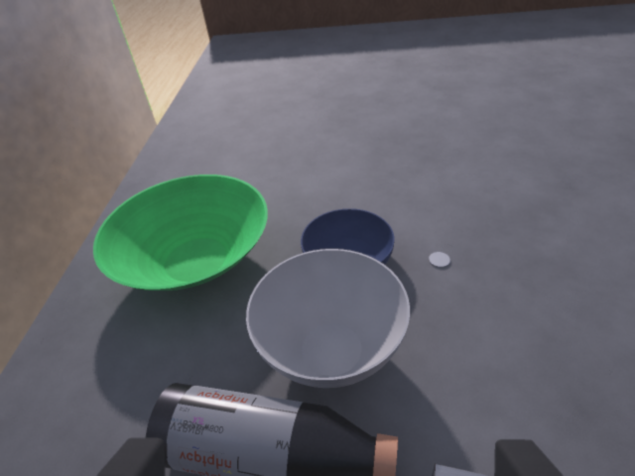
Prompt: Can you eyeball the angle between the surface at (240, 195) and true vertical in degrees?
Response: 40

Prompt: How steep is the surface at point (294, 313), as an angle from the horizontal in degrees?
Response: 51

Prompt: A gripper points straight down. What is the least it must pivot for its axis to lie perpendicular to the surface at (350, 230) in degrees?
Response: 40

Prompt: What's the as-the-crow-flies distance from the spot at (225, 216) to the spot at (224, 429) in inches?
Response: 10

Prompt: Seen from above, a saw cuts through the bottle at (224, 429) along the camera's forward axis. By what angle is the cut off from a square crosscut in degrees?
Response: 11

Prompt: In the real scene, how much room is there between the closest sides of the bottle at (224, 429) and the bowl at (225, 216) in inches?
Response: 3

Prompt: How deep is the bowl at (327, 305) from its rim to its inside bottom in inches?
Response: 2

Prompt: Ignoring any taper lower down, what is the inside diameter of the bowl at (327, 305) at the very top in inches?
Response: 5

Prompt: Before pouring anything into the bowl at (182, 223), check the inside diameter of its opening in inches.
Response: 6

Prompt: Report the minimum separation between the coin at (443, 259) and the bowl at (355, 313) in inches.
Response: 4

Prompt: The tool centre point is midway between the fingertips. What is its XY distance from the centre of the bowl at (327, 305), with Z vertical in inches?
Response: 6

